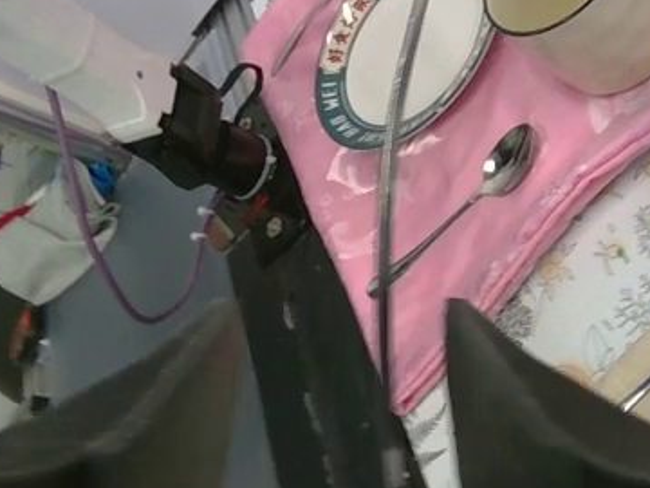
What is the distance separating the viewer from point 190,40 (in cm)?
91.9

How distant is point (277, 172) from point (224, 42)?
0.270m

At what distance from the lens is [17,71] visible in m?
0.862

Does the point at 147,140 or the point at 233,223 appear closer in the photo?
the point at 147,140

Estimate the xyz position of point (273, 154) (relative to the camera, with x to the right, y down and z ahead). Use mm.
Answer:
(-48, -85, 672)

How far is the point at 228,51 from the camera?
2.764 ft

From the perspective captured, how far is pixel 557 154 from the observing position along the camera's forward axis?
1.440 ft

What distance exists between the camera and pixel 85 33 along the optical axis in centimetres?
51.6

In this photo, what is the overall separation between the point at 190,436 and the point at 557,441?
0.165 feet

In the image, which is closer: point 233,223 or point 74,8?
point 74,8

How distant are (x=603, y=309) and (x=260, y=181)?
0.362 meters

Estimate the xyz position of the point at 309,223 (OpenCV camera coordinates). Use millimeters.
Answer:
(-13, -18, 616)

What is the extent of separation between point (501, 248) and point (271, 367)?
25.1cm

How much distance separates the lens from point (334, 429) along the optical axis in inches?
20.55

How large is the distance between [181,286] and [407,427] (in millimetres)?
360

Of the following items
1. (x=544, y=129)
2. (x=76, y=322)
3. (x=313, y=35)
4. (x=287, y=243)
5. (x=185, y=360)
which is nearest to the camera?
(x=185, y=360)

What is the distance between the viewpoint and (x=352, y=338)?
53.6 centimetres

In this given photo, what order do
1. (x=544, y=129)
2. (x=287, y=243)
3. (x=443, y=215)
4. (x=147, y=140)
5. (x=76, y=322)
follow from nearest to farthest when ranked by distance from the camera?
(x=544, y=129) → (x=443, y=215) → (x=147, y=140) → (x=287, y=243) → (x=76, y=322)

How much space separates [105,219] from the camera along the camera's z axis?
951 millimetres

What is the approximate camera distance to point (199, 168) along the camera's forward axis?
63.0 centimetres

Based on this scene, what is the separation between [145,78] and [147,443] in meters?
0.522

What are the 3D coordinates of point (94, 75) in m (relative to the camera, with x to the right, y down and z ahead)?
(-0.170, -0.125, 0.526)

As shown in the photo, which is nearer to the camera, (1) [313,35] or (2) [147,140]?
(2) [147,140]
